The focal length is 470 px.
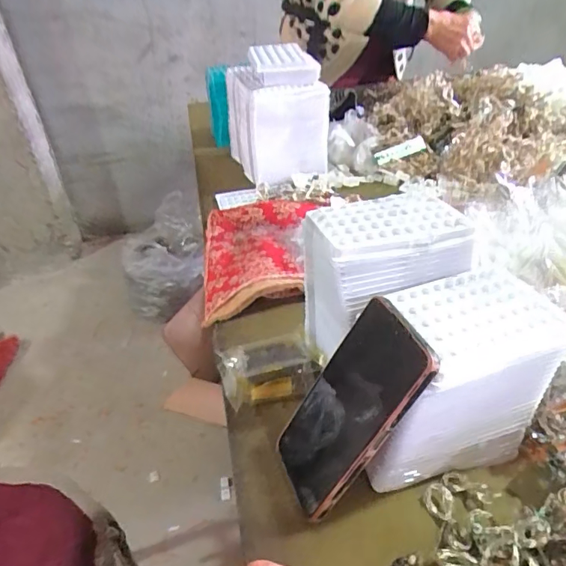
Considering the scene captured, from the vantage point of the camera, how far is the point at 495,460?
0.39m

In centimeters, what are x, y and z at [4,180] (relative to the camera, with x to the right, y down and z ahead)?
(-96.2, -35.6, 163.7)

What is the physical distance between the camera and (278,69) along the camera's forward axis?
736 millimetres

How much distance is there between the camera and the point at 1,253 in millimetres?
1755

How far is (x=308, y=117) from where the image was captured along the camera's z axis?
2.382 ft

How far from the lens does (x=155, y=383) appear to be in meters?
1.41

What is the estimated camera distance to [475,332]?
0.34 m

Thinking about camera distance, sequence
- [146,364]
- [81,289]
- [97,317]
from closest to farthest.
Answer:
[146,364], [97,317], [81,289]

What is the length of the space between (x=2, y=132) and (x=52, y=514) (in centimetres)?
138.5

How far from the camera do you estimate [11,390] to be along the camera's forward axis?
1382 millimetres

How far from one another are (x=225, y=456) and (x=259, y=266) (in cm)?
77.3

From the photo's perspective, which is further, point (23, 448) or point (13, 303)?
point (13, 303)

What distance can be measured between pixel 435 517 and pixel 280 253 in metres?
0.37

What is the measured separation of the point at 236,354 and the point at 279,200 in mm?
322

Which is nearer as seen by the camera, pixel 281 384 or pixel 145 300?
pixel 281 384

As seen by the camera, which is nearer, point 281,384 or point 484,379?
point 484,379

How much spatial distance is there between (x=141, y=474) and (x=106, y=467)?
9.0 cm

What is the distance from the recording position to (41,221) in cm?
173.2

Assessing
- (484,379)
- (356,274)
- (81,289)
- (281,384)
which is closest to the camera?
(484,379)

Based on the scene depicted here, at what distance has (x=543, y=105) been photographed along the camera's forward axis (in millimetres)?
834

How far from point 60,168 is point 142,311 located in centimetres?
71.4

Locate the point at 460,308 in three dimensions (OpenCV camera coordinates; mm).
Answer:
(136, 19, 362)

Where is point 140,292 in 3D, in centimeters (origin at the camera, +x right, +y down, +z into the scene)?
(-47.4, 3.1, 157.4)
